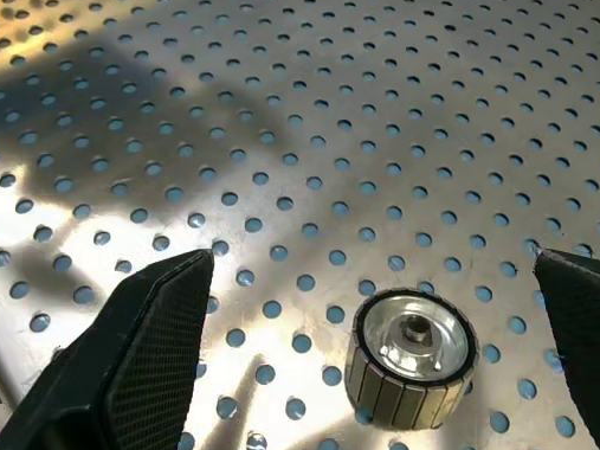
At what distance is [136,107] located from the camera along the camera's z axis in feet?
0.66

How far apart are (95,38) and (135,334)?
19.8 centimetres

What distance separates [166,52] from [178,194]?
3.13 inches

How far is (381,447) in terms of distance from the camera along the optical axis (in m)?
0.14

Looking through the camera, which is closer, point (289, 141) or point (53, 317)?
point (53, 317)

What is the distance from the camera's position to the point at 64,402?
0.195 feet

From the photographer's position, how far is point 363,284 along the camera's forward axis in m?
0.17

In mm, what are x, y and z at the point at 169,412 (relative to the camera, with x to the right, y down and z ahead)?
(-21, 31, 78)

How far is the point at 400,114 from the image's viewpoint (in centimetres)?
20.5

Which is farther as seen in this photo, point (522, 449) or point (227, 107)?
point (227, 107)

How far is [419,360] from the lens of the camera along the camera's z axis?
126mm

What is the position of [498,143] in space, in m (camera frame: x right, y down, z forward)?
(0.086, -0.035, 0.199)

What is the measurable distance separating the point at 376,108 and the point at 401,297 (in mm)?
99

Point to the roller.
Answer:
[410,355]

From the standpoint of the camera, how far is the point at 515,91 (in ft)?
0.70

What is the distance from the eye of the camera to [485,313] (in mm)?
161

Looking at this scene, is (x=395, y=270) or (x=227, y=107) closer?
(x=395, y=270)

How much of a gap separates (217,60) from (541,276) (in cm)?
17.3
